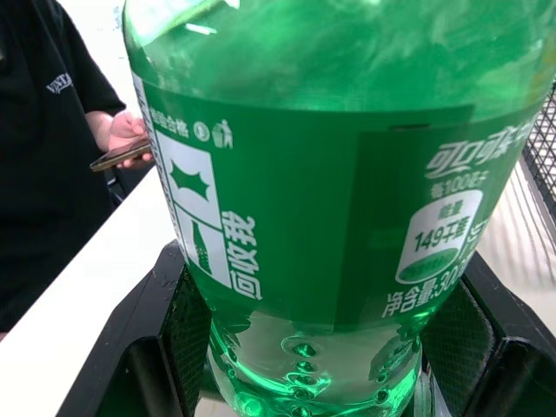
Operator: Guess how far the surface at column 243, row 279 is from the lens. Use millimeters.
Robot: 57
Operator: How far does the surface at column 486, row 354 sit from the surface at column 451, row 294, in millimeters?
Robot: 13
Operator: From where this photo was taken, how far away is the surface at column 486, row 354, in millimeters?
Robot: 61
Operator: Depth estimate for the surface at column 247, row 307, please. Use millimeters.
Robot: 61
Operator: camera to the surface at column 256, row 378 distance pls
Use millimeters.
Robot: 73
